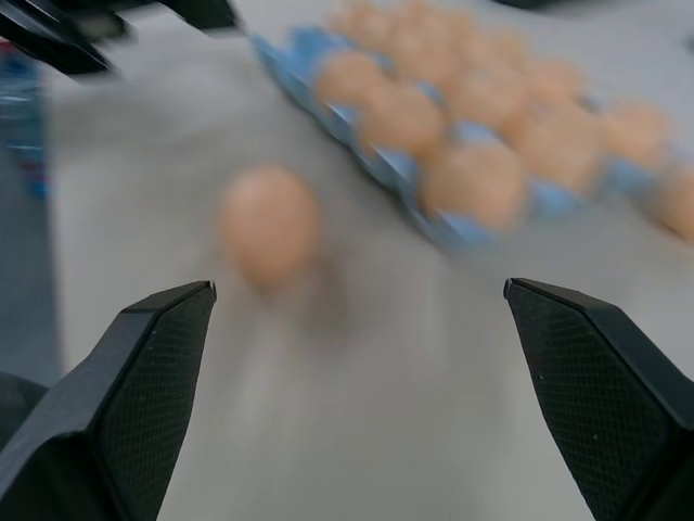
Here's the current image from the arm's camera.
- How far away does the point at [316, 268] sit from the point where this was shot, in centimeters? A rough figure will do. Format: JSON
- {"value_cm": 20}
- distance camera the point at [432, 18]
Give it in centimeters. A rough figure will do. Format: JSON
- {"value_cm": 29}
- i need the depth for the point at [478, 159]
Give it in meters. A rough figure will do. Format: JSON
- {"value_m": 0.19}
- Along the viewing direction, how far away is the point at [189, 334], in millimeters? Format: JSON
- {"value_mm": 85}
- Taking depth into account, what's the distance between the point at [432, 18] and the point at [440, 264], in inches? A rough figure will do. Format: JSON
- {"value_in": 7}
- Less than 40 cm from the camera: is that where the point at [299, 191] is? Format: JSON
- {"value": true}
